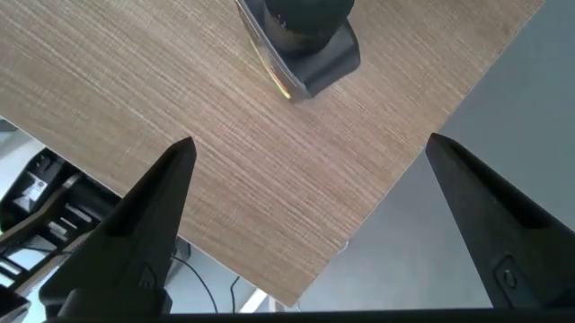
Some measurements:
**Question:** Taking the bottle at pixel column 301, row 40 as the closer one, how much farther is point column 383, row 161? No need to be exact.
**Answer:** 0.14 metres

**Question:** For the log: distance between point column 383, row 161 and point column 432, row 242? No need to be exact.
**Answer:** 1.00 metres

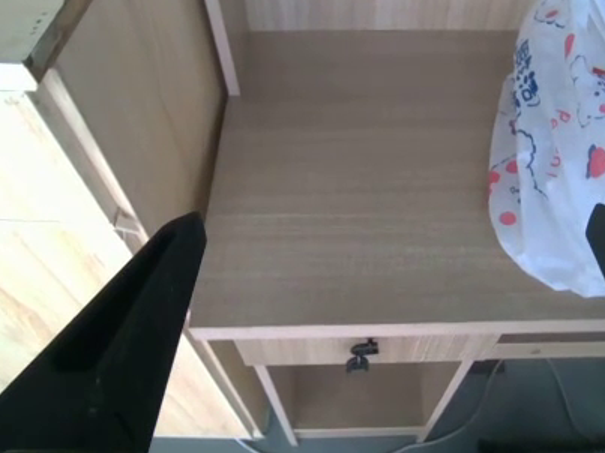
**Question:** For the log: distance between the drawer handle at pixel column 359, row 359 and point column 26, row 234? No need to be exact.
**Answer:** 0.33 metres

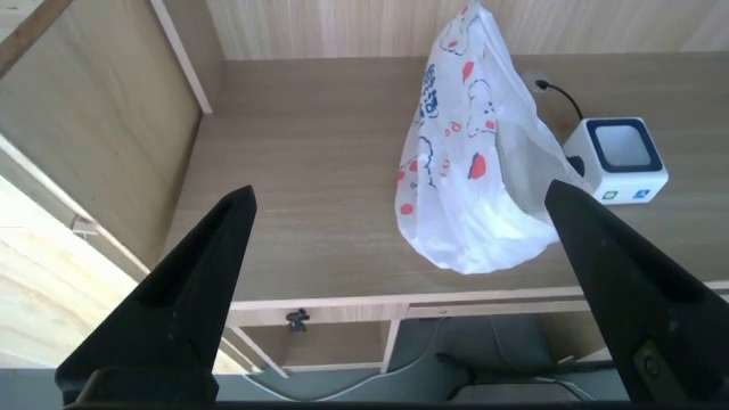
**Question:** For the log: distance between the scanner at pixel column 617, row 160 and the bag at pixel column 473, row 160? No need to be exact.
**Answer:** 0.25 metres

